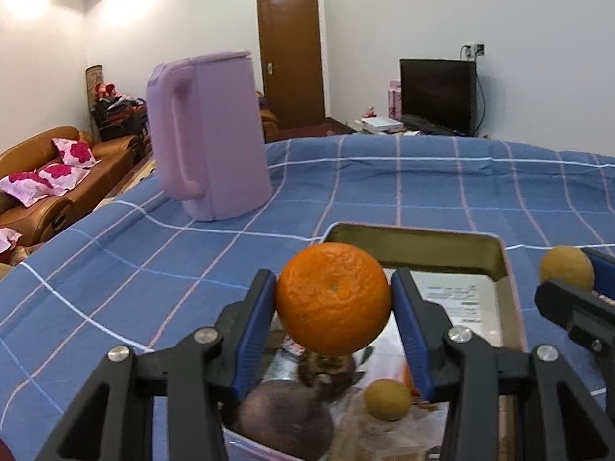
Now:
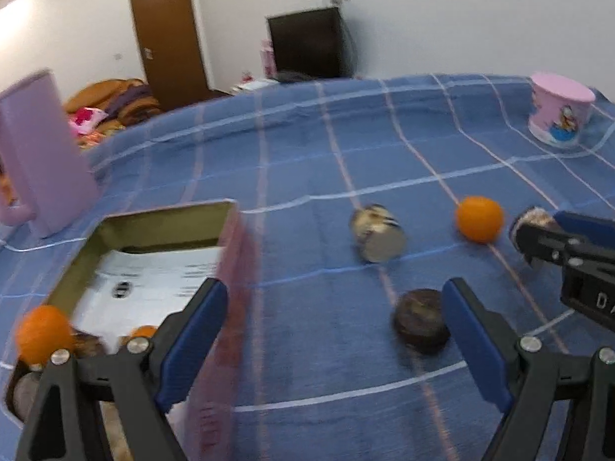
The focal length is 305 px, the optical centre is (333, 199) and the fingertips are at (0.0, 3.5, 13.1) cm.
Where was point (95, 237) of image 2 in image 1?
[329, 241]
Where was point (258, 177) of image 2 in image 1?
[465, 217]
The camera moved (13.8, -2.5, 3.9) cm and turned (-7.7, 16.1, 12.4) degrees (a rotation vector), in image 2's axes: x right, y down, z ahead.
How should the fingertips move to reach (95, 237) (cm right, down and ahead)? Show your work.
In image 1: (329, 241)
Lens distortion: too large to triangulate
Depth: about 20.8 cm
Right of the camera: about -21.0 cm
Down from the camera: about 3.3 cm
From the fingertips = (right, down, depth) - fingertips = (-21.0, 3.3, 20.8) - (0.0, 3.5, 13.1) = (-21.0, -0.2, 7.7) cm
Would the fingertips close on that exact spot? no
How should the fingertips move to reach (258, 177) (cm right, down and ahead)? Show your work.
In image 1: (465, 217)
Lens distortion: too large to triangulate
Depth: about 33.4 cm
Right of the camera: about -8.4 cm
Down from the camera: about -2.5 cm
From the fingertips = (right, down, depth) - fingertips = (-8.4, -2.5, 33.4) - (0.0, 3.5, 13.1) = (-8.4, -6.0, 20.3) cm
Would the fingertips close on that exact spot? no
